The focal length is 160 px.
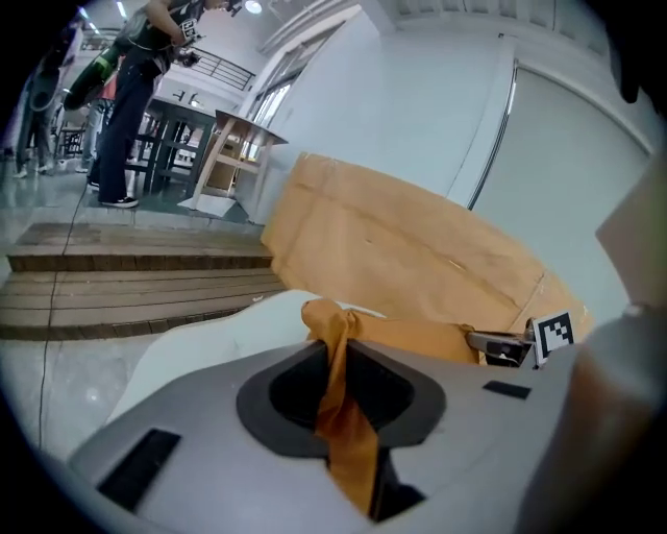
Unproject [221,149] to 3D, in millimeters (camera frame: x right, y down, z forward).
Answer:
(-1354, -1361, 1372)

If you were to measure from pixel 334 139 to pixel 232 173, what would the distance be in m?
1.70

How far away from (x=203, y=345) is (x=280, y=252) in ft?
3.14

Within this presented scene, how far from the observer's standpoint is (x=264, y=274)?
41.32 inches

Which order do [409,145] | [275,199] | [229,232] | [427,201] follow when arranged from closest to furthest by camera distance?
1. [427,201]
2. [409,145]
3. [229,232]
4. [275,199]

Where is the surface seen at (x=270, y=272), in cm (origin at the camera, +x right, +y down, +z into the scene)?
(-48.0, 6.1, 110.6)

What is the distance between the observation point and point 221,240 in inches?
37.12

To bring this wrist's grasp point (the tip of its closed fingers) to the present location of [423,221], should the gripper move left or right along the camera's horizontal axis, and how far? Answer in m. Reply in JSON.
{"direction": "right", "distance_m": 0.374}

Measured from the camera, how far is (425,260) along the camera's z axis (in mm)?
621

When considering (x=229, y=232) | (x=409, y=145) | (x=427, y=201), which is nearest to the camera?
(x=427, y=201)

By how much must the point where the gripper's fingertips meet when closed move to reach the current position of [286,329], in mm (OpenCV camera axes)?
(-106, 75, 181)

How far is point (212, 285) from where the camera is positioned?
2.392ft

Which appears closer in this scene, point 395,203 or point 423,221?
point 423,221

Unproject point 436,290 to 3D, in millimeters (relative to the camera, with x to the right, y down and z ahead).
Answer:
(422, 110, 594)

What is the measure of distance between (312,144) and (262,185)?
531 mm

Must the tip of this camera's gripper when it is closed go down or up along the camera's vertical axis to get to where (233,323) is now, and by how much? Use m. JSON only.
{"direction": "down", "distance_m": 0.060}

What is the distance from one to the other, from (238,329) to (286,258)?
2.835 feet

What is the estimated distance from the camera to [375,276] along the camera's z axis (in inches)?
29.59

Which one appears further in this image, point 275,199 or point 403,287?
point 275,199

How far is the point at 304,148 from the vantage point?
1.15 metres

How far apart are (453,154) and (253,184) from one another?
152.2 cm

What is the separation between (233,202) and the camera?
1.47m

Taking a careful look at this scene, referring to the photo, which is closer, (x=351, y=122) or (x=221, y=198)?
(x=351, y=122)

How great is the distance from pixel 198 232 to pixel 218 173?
136.4cm

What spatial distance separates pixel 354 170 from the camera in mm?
811

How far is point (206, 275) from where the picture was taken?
75.5cm

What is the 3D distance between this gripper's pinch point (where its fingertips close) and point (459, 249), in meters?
0.66
